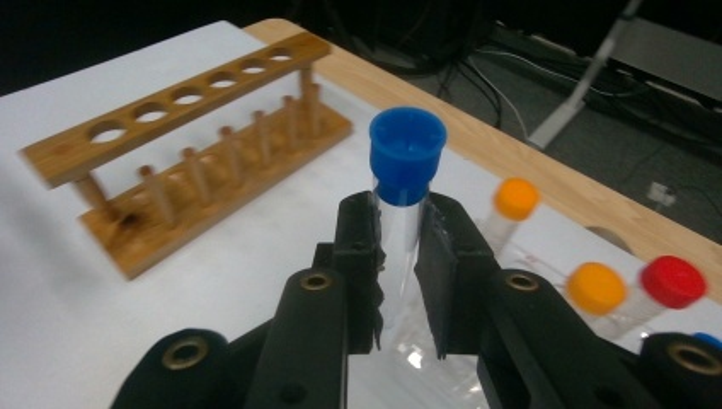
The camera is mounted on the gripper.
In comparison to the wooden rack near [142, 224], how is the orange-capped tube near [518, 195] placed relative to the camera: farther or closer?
closer

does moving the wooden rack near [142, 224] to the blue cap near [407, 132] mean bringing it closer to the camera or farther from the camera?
closer

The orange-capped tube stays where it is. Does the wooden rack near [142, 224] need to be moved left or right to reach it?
right

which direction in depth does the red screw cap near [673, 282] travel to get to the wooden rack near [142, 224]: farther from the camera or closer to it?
farther

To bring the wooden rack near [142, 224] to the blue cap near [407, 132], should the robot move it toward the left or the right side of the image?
right

